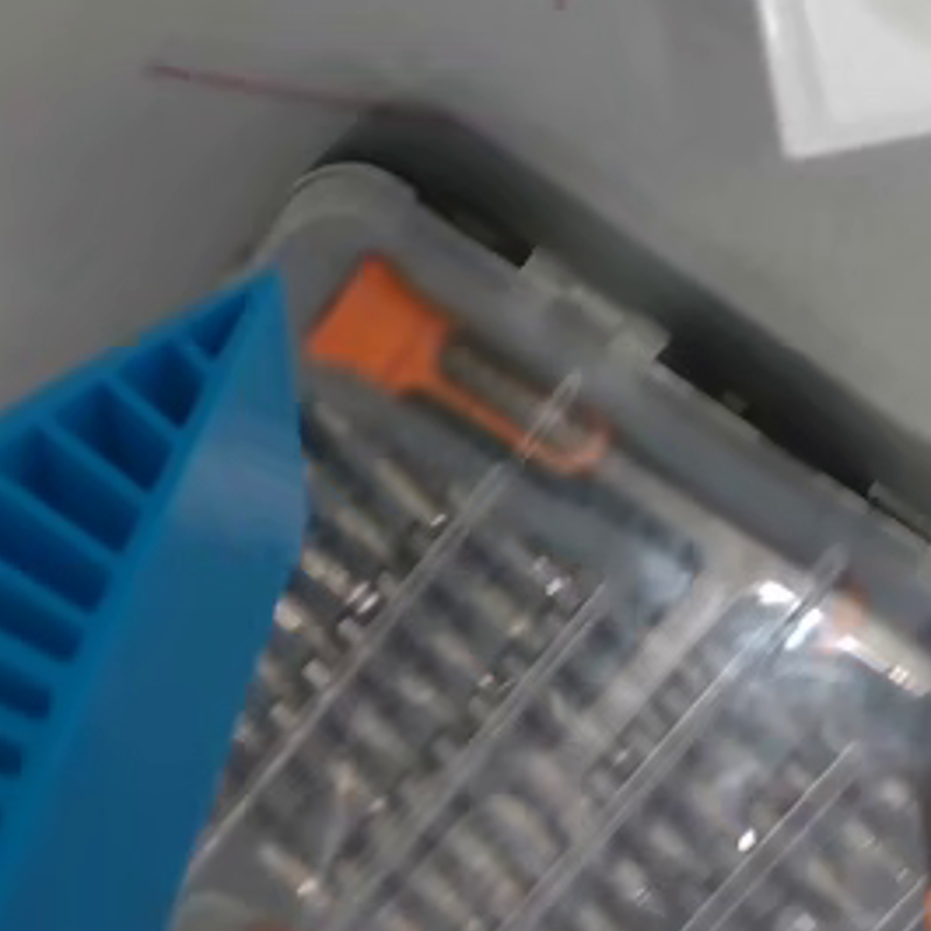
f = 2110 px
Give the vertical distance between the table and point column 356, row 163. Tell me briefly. Its height is 0 mm.
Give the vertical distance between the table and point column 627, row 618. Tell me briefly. It's 20 mm up.
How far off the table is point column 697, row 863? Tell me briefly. Its height is 22 mm.
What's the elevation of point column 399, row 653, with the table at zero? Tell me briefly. It's 19 mm up.
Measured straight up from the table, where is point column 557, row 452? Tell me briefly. It's 18 mm up.
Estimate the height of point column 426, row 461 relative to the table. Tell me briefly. Its height is 19 mm.
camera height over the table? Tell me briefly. It's 306 mm up.
